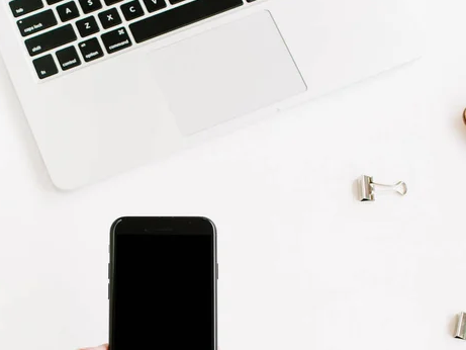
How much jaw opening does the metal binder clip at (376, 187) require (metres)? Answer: The real width of the metal binder clip at (376, 187) is roughly 0.019 metres.
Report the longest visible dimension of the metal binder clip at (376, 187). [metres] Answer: In the real world, the longest dimension of the metal binder clip at (376, 187) is about 0.038 metres.
